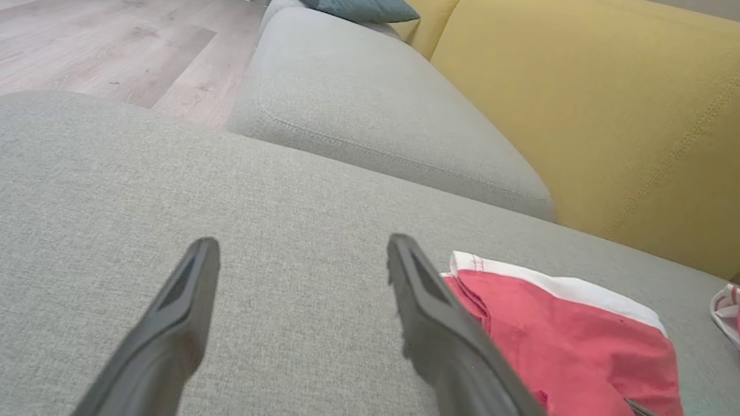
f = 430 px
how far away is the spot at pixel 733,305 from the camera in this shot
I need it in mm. 461 mm
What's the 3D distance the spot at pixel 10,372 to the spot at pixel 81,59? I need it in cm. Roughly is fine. 153 cm
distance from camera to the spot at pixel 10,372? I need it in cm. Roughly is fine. 16 cm
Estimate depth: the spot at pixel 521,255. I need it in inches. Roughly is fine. 17 in
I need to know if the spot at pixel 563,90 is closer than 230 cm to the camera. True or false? true
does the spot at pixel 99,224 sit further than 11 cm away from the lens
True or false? true
